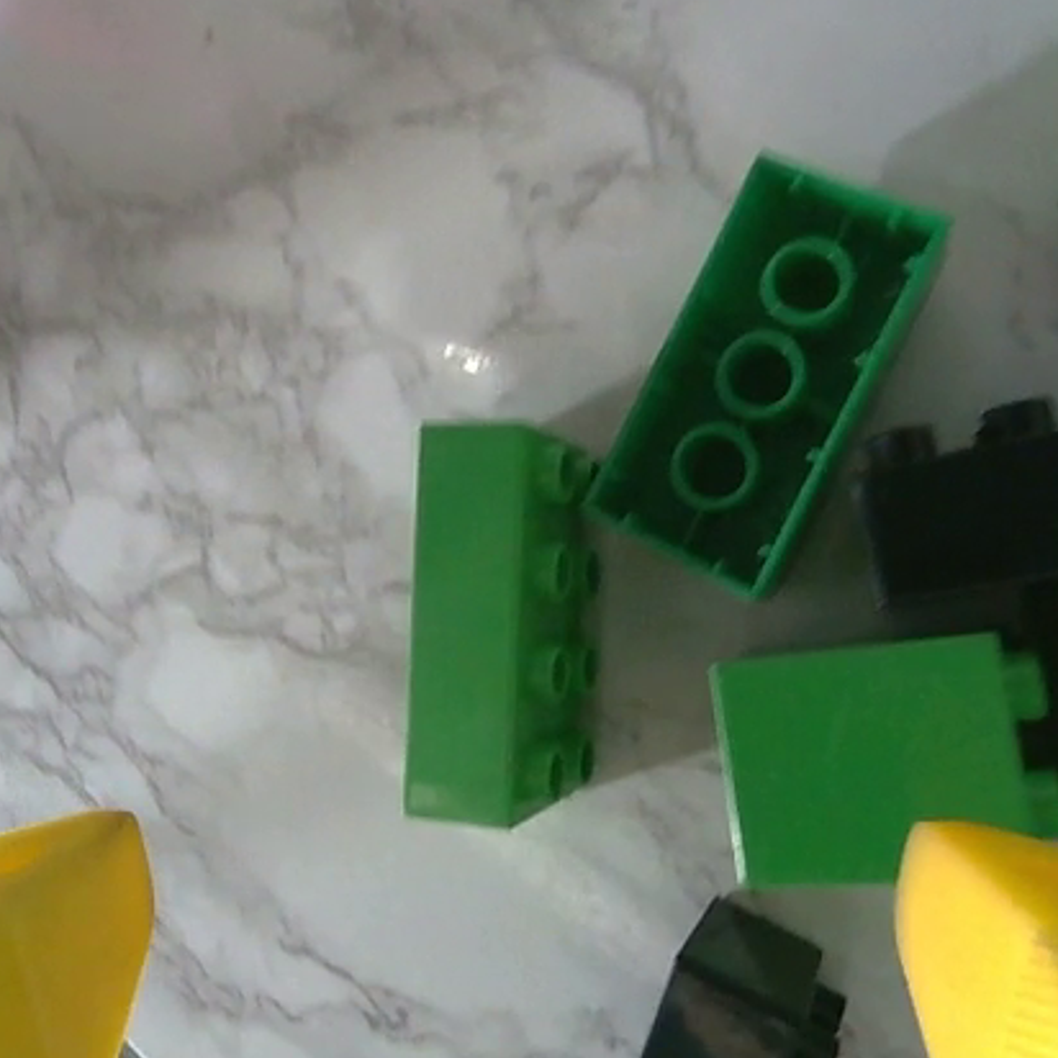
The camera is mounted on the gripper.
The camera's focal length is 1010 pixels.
Estimate the camera's range to the long green lego seen at x=504, y=663.

157 mm

